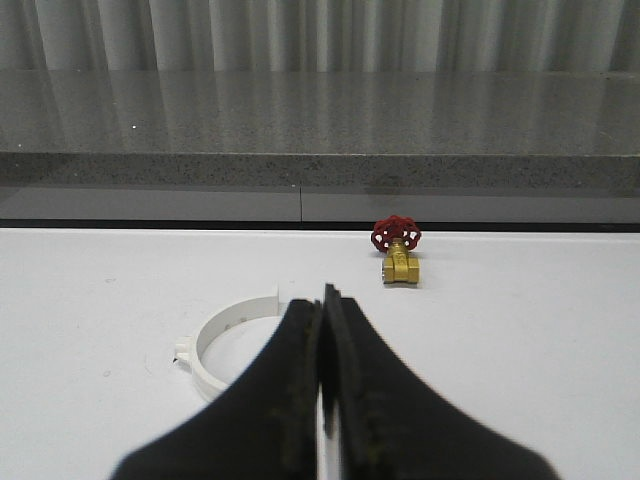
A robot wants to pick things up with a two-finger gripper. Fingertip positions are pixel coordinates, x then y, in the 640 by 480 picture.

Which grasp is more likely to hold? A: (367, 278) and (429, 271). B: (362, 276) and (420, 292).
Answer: A

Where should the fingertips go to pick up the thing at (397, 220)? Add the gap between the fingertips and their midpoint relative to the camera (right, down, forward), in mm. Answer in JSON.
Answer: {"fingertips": [[365, 263], [428, 262]], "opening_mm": 65, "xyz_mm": [78, 47, 506]}

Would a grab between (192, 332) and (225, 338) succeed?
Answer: Yes

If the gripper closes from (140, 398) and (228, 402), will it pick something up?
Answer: No

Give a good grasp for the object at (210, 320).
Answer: [[181, 333], [235, 339]]

